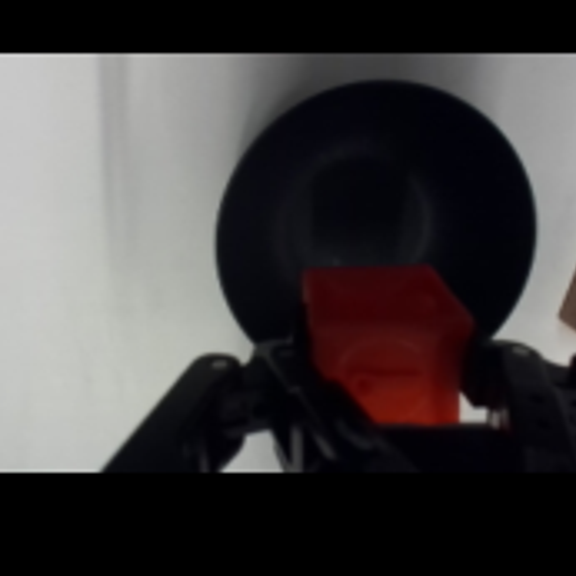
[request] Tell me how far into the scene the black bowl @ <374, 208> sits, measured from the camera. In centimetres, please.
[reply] about 26.6 cm
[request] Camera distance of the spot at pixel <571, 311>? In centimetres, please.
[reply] about 28.0 cm
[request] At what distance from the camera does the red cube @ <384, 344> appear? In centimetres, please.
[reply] about 12.6 cm
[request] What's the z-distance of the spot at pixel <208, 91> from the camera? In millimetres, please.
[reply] about 249 mm
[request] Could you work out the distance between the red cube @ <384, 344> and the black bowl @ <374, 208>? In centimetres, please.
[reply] about 16.0 cm
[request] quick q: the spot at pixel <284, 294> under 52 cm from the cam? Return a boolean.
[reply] true
